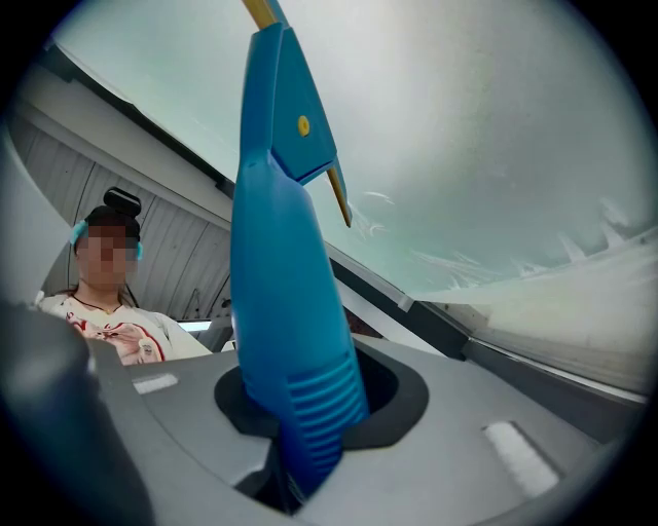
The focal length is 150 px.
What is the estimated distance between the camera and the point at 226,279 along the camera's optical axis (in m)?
2.363

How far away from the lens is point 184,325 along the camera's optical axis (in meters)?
1.622

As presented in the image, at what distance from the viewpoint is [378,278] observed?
64.9 centimetres

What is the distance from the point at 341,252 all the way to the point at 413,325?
1.486ft

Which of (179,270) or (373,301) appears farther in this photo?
(179,270)

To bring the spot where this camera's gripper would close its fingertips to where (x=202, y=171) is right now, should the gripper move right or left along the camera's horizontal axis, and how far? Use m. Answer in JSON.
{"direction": "left", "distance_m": 1.123}

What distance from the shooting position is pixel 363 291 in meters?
0.681

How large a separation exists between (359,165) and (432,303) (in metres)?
0.655

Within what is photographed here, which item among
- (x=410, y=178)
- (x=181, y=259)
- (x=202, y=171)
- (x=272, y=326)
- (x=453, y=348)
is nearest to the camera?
(x=272, y=326)

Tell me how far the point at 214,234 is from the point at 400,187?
2307 mm

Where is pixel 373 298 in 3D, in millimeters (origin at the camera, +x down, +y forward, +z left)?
(186, 659, -214)

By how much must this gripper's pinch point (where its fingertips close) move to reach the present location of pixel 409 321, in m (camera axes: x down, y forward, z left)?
(0.221, 0.481, -0.364)

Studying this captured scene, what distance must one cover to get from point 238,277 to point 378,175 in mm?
133

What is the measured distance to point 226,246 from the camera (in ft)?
6.800

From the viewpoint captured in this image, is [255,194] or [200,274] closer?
[255,194]

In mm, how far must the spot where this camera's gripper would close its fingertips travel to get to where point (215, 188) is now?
1789

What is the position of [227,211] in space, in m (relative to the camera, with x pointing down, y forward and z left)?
(-0.508, 1.571, 1.095)

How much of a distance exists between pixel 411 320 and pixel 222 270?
2.565 meters

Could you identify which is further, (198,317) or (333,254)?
(198,317)

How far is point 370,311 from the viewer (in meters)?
1.452

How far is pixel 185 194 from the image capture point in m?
1.105

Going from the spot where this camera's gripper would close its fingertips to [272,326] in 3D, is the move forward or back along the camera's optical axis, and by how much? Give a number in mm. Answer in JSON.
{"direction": "back", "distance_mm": 57}

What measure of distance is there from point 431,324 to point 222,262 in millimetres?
2564

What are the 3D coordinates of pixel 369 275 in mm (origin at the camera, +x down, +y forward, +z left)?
(86, 666, -194)

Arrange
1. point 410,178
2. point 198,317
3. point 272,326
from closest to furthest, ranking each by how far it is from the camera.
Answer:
1. point 272,326
2. point 410,178
3. point 198,317

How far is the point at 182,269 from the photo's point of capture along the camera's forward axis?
1643 mm

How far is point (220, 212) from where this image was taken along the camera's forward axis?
1501 mm
